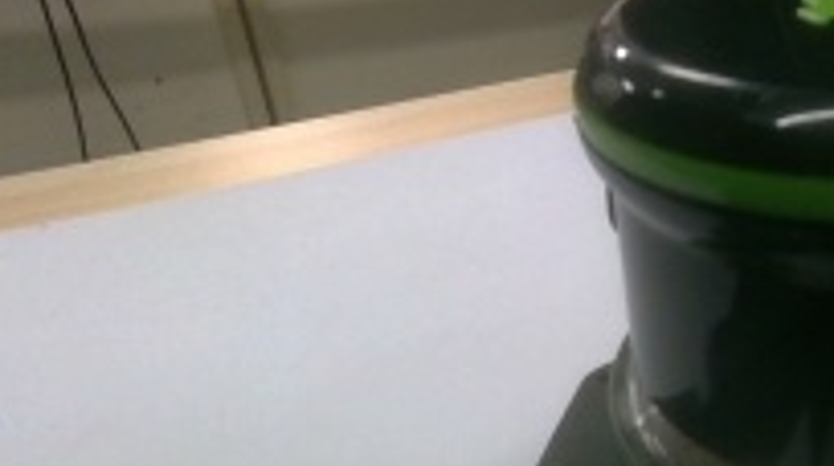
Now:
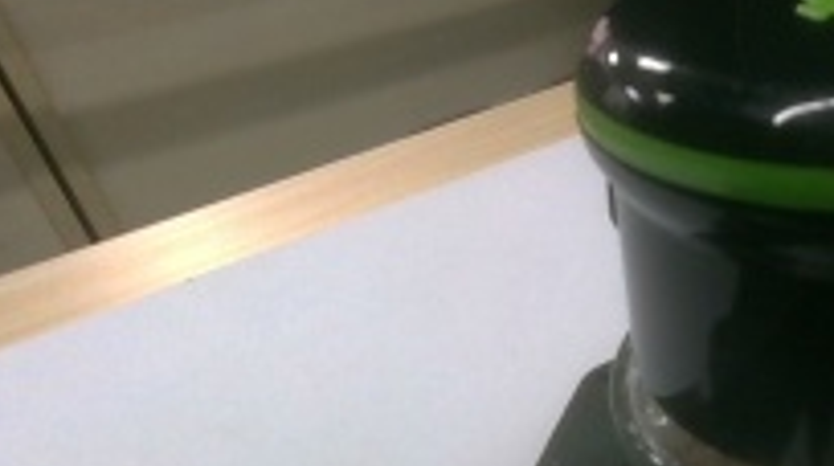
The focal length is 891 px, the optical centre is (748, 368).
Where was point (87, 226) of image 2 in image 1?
[271, 109]
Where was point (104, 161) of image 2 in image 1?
[294, 56]
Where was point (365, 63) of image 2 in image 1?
[526, 3]
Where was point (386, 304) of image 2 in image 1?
hidden
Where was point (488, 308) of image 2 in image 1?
hidden
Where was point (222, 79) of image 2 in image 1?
out of view
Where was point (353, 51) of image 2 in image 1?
out of view
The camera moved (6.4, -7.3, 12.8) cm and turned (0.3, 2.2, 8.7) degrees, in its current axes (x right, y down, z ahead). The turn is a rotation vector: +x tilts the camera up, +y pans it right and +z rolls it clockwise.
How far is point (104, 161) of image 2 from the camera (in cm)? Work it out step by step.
In image 1: (294, 56)
Lens distortion: too large to triangulate
Depth ≈ 116.8 cm
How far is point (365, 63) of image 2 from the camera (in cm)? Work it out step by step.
In image 1: (526, 3)
Lens distortion: small
With the camera's turn undone = (526, 3) rotated by (-0.3, -2.2, -8.7) degrees = (437, 45)
Parallax in x = 437 - 365 = 72 px
Pixels from centre = 437 - 748 = -311 px
Depth = (focal length · move right - pixels from centre · move ahead) / parallax = (891 · 6.4 - (-311) · 12.8) / 72 = (5702.4 - (-3980.8)) / 72 = 9683.2 / 72 = 134.5 cm
